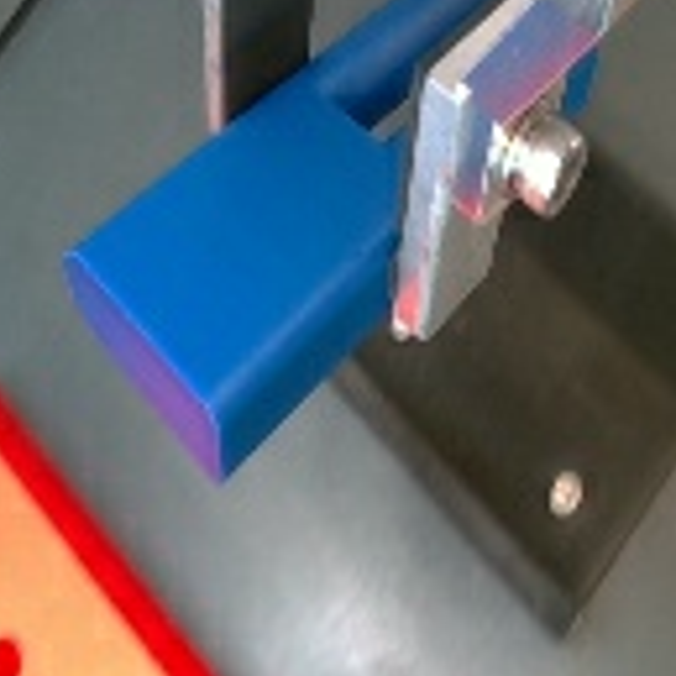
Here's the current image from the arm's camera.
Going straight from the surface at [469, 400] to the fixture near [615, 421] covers five centimetres.
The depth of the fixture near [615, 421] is thirty centimetres.
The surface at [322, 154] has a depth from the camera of fifteen centimetres.
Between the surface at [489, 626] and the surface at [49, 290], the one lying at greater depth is the surface at [49, 290].
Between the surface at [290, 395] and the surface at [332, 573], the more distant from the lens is the surface at [332, 573].
